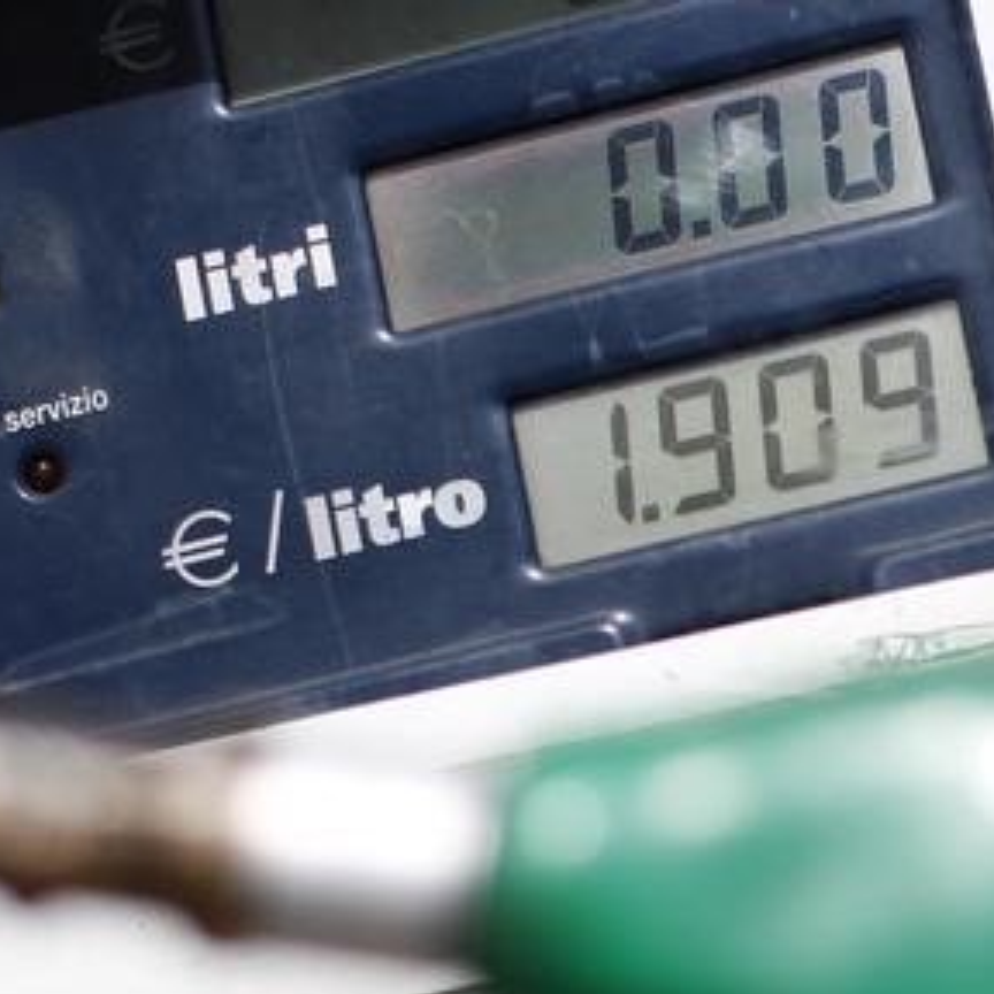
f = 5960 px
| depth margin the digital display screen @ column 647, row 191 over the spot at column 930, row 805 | 0.56 meters. |
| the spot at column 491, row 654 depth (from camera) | 1.26 meters. |
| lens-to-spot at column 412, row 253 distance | 1.27 meters. |
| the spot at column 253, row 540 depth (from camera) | 1.27 meters. |
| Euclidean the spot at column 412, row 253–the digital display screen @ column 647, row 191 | 0.05 meters. |
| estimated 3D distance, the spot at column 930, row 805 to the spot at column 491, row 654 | 0.58 meters. |
